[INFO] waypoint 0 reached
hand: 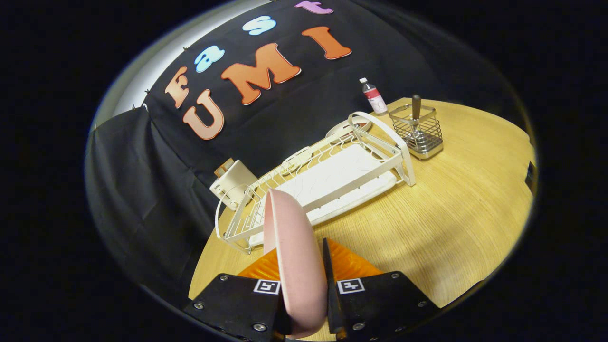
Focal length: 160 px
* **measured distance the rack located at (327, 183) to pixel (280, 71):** 68.1cm
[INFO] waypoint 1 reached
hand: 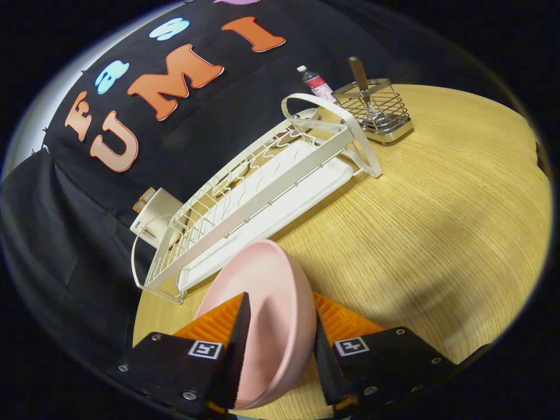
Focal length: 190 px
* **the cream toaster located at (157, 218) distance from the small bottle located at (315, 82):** 67.8cm
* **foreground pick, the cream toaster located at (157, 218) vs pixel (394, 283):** Pixel (394, 283)
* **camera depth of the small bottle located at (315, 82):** 45.9cm
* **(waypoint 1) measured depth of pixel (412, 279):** 11.5cm
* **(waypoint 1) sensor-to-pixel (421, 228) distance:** 14.1cm
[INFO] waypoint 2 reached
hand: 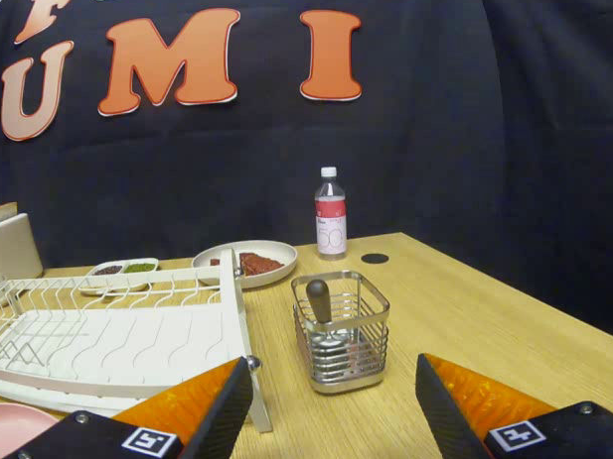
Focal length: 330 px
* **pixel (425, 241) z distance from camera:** 89.6cm
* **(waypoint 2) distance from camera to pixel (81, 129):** 64.1cm
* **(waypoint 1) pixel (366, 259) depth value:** 15.4cm
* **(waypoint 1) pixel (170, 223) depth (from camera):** 38.7cm
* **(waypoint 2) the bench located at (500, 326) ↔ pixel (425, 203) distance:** 60.3cm
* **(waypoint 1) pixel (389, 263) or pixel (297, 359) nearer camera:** Pixel (297, 359)
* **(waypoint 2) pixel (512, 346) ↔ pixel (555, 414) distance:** 26.9cm
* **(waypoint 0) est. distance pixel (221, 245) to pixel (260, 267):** 47.8cm
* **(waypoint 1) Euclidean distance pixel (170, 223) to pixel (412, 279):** 45.0cm
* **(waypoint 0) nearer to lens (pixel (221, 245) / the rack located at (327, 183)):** The rack located at (327, 183)
